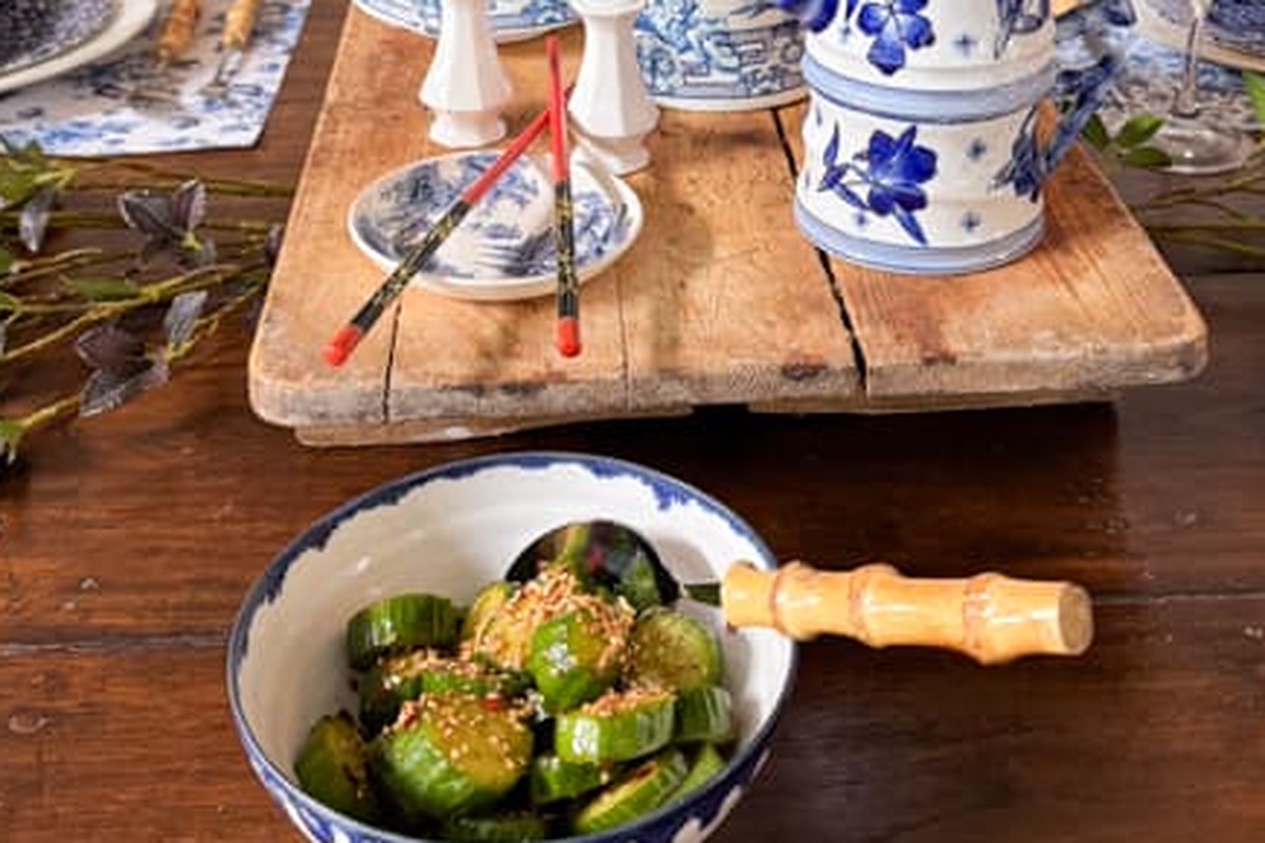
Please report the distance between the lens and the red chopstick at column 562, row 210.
Looks like 110.5 centimetres.
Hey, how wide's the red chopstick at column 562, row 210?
I'd put it at 0.7 centimetres.
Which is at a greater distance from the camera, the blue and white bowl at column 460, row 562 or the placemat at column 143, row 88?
The placemat is deeper.
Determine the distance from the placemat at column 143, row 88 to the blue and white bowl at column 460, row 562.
It's about 58.5 centimetres.
